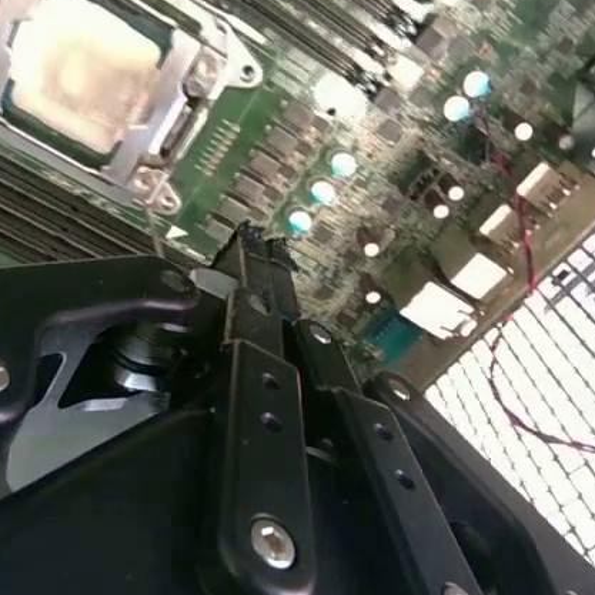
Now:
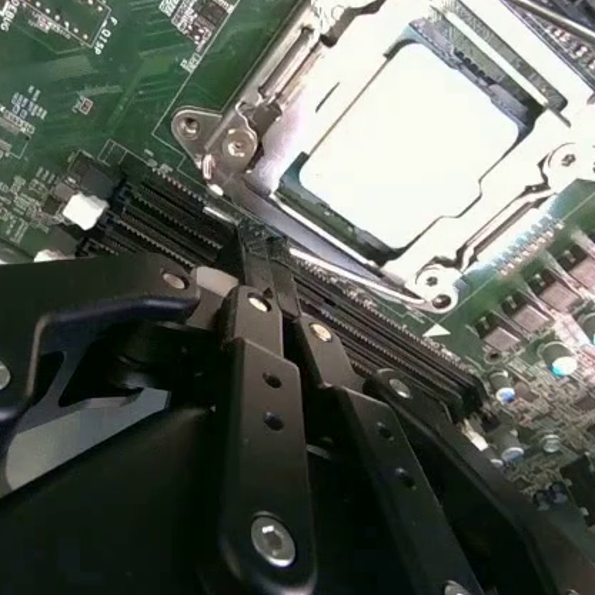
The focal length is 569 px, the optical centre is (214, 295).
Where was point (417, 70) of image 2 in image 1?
[68, 5]
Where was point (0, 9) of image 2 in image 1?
out of view
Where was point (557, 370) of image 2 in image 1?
hidden
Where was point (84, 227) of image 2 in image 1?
out of view
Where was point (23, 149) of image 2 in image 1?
out of view
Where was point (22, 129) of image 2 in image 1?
out of view
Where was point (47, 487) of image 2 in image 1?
on the gripper
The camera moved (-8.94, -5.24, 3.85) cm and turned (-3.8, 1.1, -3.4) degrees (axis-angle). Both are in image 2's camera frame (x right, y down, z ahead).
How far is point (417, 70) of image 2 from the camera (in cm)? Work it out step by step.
Same point in image 1: (68, 5)
Lens distortion: small
Without the rotation = (68, 5) rotated by (3.8, -1.1, 3.4) degrees = (70, -55)
Shift in x = 70 - 417 = -347 px
Pixels from centre = 70 - 214 = -144 px
Depth = (focal length * move right - pixels from centre * move ahead) / shift = (569 * (-8.94) - (-144) * 3.85) / (-347) = (-5086.86 - (-554.4)) / (-347) = -4532.46 / (-347) = 13.1 cm
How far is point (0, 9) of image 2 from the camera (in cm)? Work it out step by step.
Same point in image 1: out of view, so can't triangulate
Depth ≈ 13.4 cm
